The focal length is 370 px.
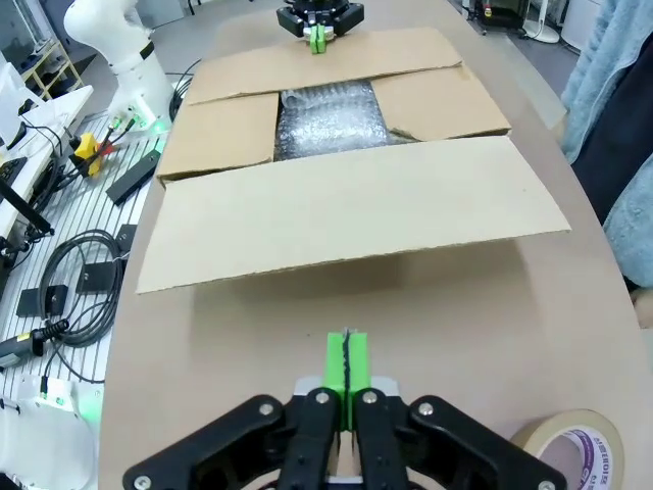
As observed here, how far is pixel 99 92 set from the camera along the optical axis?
7.847 feet

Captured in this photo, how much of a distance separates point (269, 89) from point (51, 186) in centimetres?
65.5

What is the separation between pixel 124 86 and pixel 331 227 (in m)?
0.761

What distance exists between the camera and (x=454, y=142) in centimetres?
31.5

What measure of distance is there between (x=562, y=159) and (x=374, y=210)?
34.2 cm

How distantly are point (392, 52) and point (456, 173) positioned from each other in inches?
8.93

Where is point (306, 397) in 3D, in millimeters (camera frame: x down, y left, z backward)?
(44, 6, -106)

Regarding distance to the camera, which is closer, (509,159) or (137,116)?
(509,159)

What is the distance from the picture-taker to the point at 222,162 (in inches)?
13.26

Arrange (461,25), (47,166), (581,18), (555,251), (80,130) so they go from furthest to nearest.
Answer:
(581,18)
(80,130)
(47,166)
(461,25)
(555,251)

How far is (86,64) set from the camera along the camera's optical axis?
113.20 inches

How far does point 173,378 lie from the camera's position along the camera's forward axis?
0.332m

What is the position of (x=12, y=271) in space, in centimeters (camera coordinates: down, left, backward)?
(3.8, 74.0, -62.6)

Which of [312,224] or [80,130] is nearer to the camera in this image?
[312,224]

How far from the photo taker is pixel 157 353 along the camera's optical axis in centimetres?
34.8

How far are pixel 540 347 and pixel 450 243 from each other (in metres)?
0.170

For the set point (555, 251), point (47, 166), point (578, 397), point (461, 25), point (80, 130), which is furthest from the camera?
point (80, 130)

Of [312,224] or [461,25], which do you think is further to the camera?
[461,25]

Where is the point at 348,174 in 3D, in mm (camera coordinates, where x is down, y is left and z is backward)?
(-68, -18, -302)

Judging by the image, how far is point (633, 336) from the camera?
287mm

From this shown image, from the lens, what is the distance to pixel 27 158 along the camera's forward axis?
2.499ft

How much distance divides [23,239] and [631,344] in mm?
1033

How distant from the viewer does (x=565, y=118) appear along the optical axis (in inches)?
22.33
